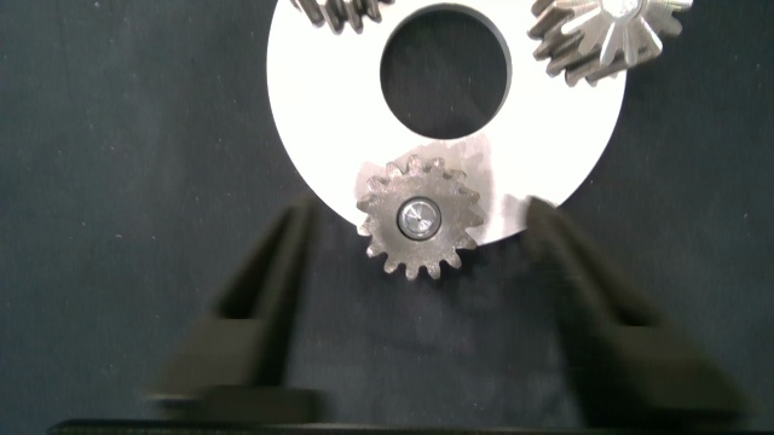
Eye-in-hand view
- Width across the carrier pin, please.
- 1.4 centimetres
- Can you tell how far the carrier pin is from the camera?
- 12.6 centimetres
